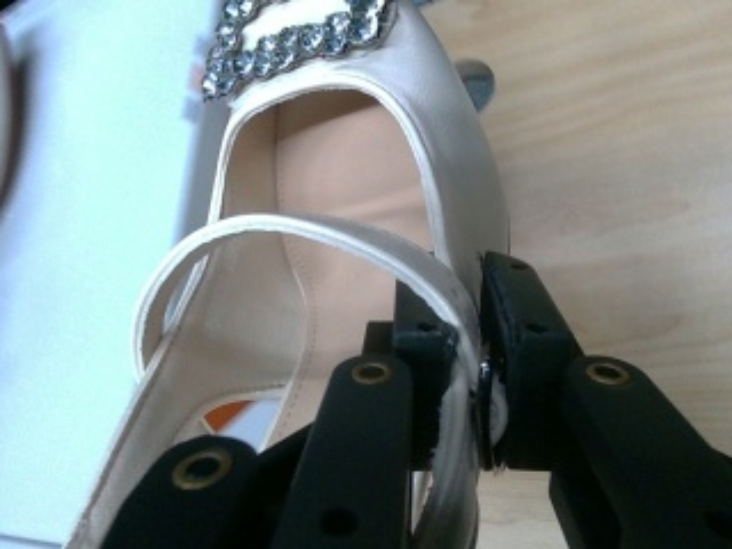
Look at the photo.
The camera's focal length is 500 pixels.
- farther from camera (the spot at pixel [710, 428] vs the spot at pixel [655, 108]): spot at pixel [655, 108]
- viewer distance to the spot at pixel [554, 90] (cm): 29
- the spot at pixel [573, 305] z-depth (cm): 25
- the spot at pixel [625, 51] depth (from camera) (cm): 27
